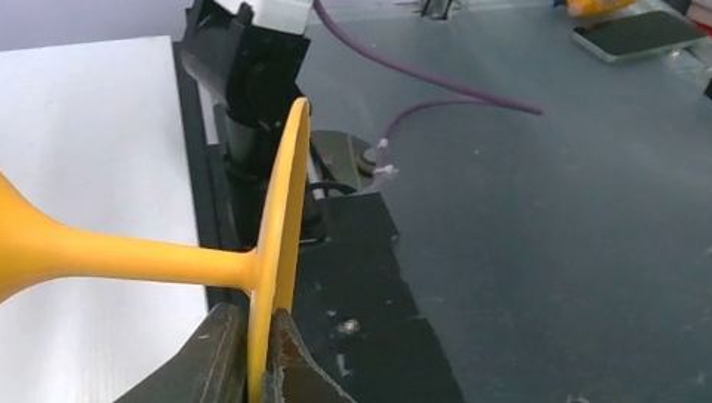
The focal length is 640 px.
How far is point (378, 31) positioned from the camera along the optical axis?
0.764 meters

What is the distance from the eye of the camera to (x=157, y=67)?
0.680 metres

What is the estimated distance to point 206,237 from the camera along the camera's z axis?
49.4 cm

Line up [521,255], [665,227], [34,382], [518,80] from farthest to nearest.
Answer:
[518,80] > [665,227] > [521,255] > [34,382]

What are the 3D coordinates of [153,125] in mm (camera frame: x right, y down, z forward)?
(-194, -73, 600)

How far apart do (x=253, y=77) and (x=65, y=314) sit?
21.1cm

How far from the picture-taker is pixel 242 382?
4.22 inches

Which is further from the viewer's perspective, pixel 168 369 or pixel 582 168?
pixel 582 168

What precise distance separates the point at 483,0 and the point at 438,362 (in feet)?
1.814

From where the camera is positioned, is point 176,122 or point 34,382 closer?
point 34,382

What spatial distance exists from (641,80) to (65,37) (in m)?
0.643

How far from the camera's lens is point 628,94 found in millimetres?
701

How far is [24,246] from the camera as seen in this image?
0.129 m

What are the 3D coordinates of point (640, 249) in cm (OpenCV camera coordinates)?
(22.0, 3.9, 52.8)

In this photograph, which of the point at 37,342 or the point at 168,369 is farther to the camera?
the point at 37,342

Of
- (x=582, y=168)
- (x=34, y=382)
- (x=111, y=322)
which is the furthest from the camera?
(x=582, y=168)

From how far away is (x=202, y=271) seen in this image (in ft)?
0.451

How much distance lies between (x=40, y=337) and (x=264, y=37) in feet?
0.828

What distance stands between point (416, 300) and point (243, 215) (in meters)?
0.150

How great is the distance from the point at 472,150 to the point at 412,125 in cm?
6.3

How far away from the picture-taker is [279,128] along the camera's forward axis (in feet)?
1.535

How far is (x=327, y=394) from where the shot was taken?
0.297ft

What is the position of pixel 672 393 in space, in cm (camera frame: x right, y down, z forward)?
(20.1, 12.4, 42.9)
